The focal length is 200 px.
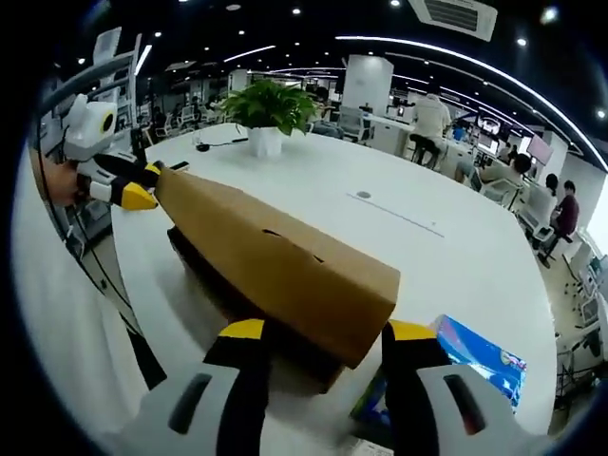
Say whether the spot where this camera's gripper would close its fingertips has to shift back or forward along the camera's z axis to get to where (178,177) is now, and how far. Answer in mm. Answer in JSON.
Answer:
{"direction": "forward", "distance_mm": 33}

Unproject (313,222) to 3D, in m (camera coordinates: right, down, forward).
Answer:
(-0.013, -0.020, 0.435)

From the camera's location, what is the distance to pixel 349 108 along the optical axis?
2783 millimetres

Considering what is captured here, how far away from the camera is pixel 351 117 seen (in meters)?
2.828

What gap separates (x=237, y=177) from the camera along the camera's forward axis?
0.590 m

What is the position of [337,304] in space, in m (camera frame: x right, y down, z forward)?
(0.008, 0.032, 0.084)

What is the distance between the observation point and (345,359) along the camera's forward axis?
0.079 metres

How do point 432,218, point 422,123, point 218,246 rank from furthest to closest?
point 422,123, point 432,218, point 218,246

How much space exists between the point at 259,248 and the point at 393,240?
1.193 feet

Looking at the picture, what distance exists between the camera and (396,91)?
433.3 centimetres

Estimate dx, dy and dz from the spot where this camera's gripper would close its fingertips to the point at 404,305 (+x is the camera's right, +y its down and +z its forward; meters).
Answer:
(0.124, 0.063, 0.159)

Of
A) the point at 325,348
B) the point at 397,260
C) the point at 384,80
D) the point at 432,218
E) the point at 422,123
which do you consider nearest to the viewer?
the point at 325,348

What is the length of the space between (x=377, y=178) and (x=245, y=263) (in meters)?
0.662

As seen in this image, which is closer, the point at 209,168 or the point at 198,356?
the point at 198,356

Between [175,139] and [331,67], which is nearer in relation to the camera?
[175,139]

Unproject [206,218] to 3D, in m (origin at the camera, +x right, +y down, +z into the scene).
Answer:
(-0.076, -0.009, 0.119)

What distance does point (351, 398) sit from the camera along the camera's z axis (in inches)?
6.86

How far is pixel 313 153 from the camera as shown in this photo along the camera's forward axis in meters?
0.834

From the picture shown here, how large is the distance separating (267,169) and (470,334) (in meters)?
0.684

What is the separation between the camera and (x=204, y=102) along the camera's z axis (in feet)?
13.595

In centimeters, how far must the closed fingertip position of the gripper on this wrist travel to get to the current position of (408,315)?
20.6

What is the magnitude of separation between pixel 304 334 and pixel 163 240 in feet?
1.369

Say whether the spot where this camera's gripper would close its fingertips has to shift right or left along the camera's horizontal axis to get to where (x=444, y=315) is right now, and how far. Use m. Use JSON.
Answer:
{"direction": "right", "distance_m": 0.098}

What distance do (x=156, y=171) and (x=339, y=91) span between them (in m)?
5.897

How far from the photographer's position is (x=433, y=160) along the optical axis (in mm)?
2299

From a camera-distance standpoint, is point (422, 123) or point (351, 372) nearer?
point (351, 372)

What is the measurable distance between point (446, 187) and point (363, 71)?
5040mm
